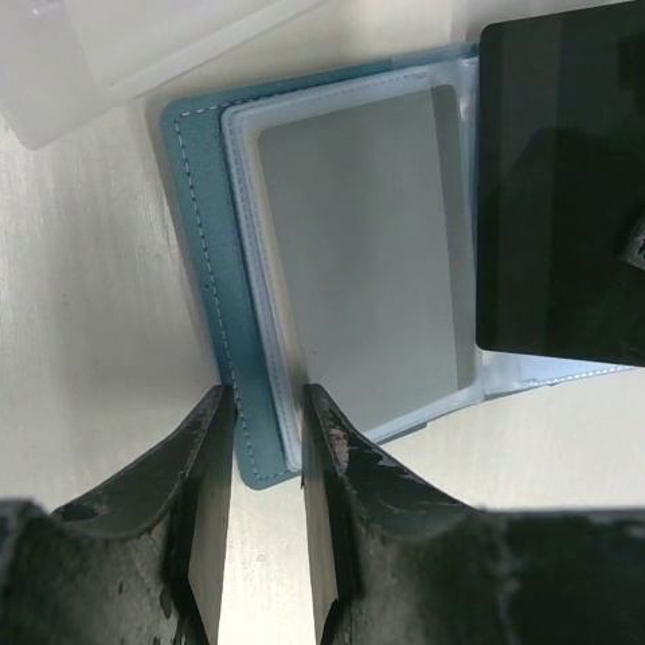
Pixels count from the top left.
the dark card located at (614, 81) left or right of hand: right
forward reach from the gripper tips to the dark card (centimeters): 4
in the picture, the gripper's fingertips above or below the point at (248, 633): above
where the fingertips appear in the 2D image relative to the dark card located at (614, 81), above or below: below
